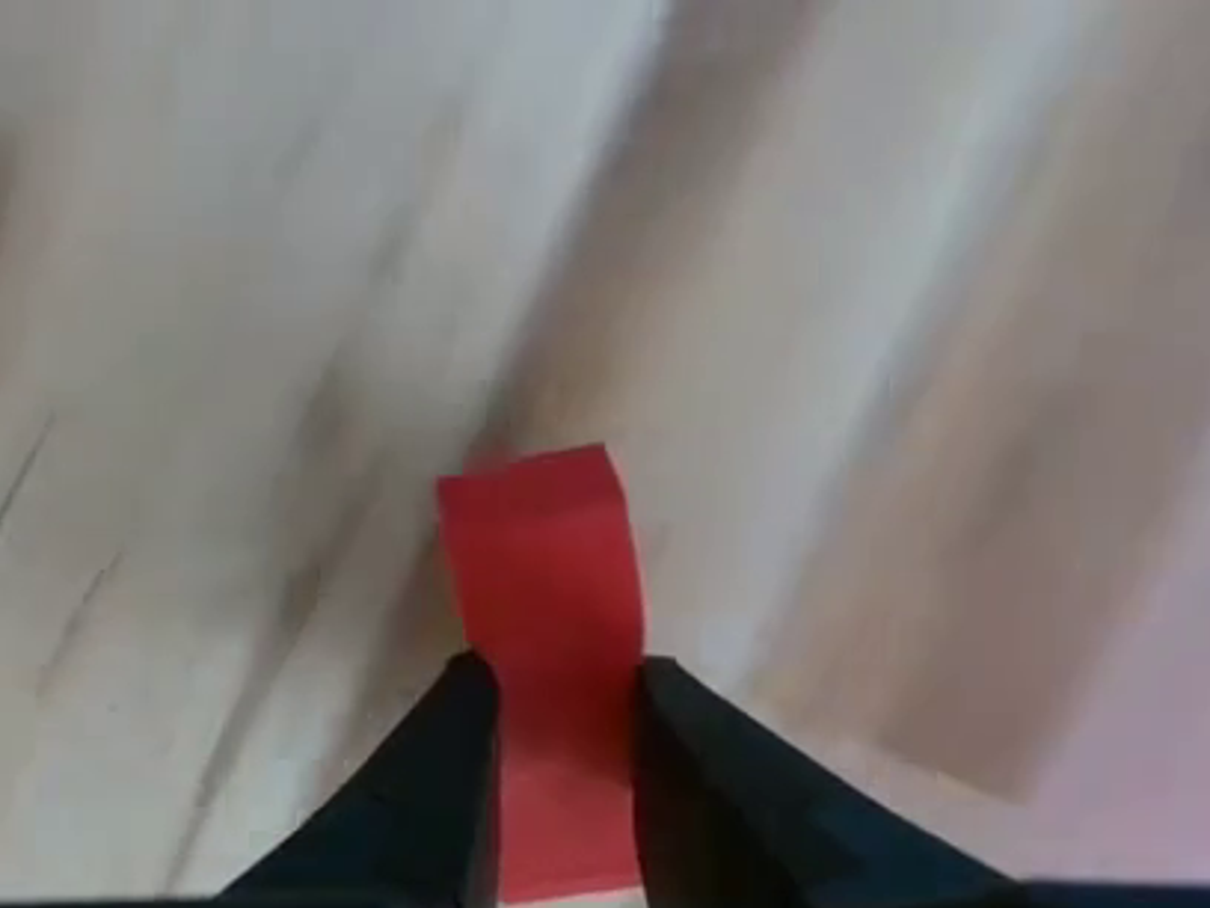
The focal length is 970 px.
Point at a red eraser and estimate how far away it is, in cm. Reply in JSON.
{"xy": [538, 538], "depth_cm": 9.9}
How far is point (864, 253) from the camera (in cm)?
11.5
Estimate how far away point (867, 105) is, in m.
0.11
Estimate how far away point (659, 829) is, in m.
0.09
